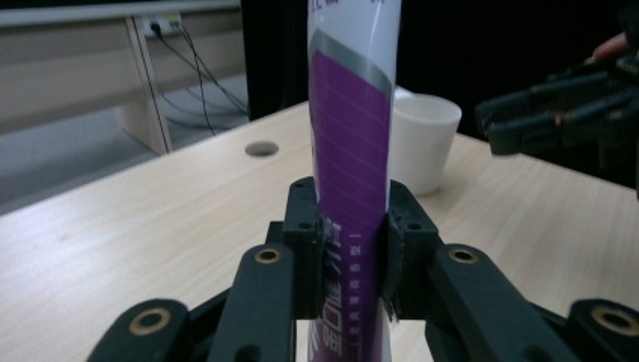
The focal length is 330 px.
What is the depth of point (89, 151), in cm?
170.4
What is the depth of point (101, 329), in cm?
24.0
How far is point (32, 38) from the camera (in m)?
1.107
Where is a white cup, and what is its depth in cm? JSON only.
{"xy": [427, 139], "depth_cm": 33.7}
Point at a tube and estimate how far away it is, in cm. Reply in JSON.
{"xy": [353, 26], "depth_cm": 7.1}
